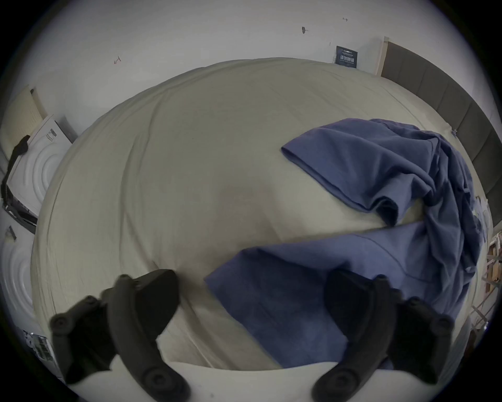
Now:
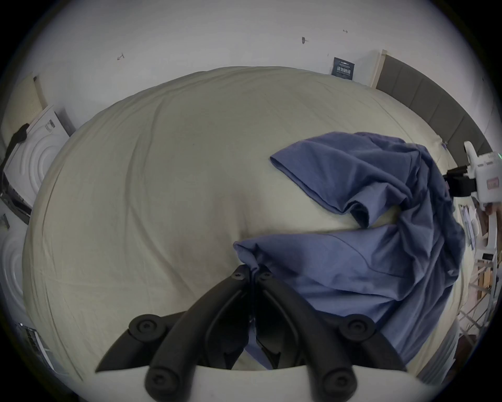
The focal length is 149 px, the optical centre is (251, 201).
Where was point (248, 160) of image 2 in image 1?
[256, 152]
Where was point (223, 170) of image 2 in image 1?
[227, 164]
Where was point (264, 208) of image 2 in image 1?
[278, 208]
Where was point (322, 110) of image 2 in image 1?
[332, 96]
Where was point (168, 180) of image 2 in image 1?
[165, 180]
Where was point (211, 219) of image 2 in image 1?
[214, 223]
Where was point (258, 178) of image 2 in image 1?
[269, 172]
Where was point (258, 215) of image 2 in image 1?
[272, 216]
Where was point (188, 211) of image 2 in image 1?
[187, 214]
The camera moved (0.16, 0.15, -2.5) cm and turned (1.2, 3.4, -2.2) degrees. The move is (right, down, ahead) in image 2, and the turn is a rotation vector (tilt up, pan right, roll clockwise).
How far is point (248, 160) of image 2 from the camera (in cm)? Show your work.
In image 1: (256, 152)
Lens distortion: small
Corrected for the turn = (256, 152) rotated by (-1.2, -3.4, 2.2) degrees = (249, 156)
Parallax in y = 156 - 160 = -4 px, too small to triangulate
Depth: about 16.5 cm
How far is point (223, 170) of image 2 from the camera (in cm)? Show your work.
In image 1: (227, 164)
Lens distortion: small
Corrected for the turn = (227, 164) rotated by (-1.2, -3.4, 2.2) degrees = (219, 166)
Parallax in x = 219 - 223 = -4 px, too small to triangulate
Depth: about 15.9 cm
